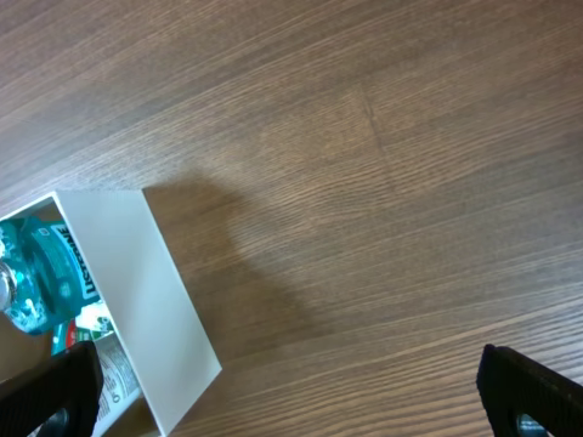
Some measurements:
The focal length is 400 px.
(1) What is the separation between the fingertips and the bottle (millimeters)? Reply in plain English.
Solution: Looks like 215 mm.
